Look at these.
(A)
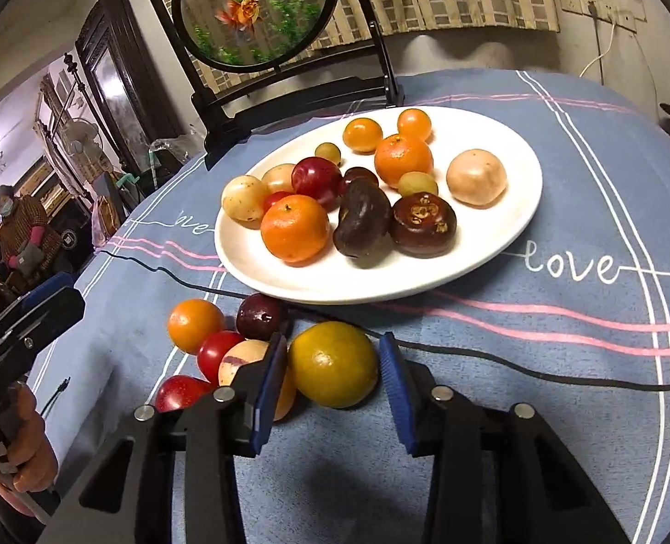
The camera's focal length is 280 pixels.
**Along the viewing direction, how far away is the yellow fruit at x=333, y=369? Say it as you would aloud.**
One hundred seven millimetres

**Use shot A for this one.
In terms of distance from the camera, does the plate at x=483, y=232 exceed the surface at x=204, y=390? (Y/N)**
Y

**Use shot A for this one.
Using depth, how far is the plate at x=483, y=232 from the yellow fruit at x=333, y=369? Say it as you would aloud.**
One hundred nineteen millimetres

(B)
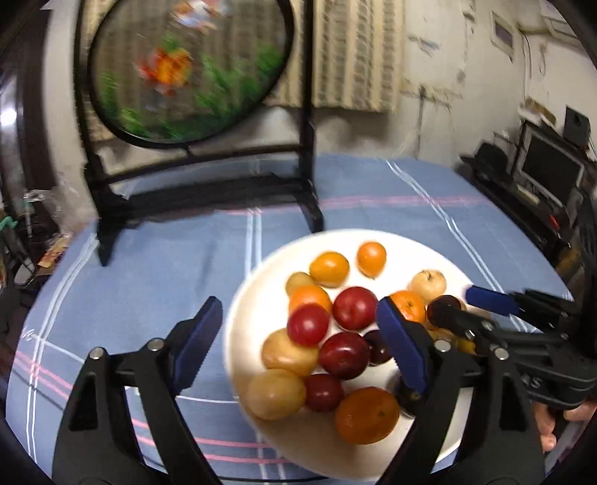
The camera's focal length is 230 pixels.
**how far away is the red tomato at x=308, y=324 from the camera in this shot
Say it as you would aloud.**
One hundred forty-nine millimetres

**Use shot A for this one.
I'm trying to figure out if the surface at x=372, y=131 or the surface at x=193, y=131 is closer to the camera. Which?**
The surface at x=372, y=131

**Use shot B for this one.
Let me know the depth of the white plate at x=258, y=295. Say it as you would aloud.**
Two hundred six millimetres

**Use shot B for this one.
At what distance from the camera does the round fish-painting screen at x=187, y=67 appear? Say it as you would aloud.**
Two hundred eight millimetres

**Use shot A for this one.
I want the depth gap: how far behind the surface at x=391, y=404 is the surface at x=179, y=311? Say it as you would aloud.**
Sixty-six millimetres

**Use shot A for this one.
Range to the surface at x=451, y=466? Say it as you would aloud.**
Forty-nine millimetres

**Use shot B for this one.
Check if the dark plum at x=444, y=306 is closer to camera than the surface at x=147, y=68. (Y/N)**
Y

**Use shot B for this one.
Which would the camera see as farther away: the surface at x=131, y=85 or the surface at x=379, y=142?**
The surface at x=379, y=142

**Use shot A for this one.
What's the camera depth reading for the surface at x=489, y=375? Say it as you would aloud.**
One hundred six millimetres

